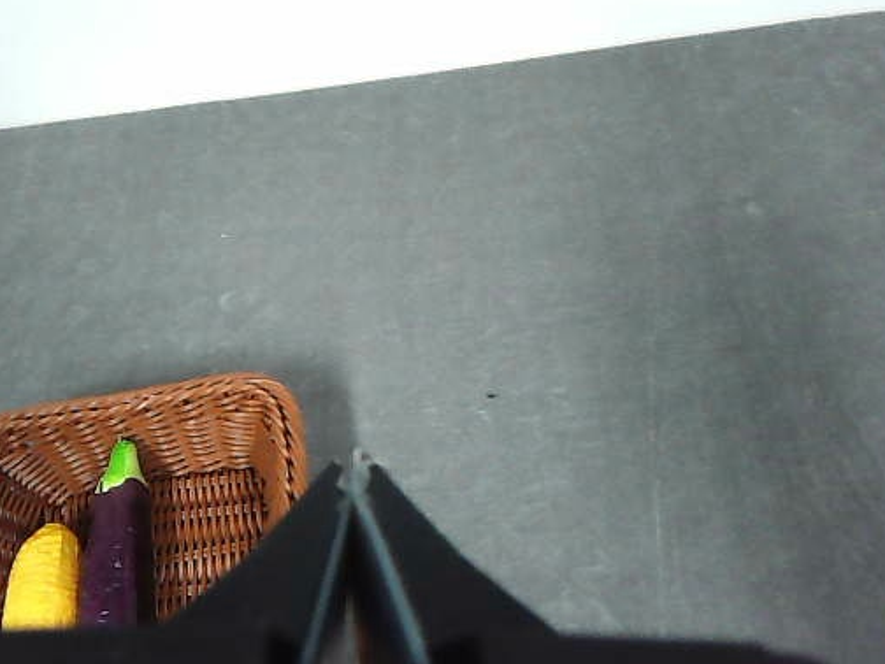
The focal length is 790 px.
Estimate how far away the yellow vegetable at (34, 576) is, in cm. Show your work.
True size ≈ 3.5 cm
Opposite edges: (9, 575), (77, 579)
Size in pixels = √((77 − 9)² + (579 − 575)²) = 68 px
Depth = focal length × true size ÷ size in pixels = 790 × 3.5 ÷ 68 = 40.7 cm
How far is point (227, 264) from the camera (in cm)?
55.1
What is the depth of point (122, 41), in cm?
57.4
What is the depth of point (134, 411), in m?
0.430
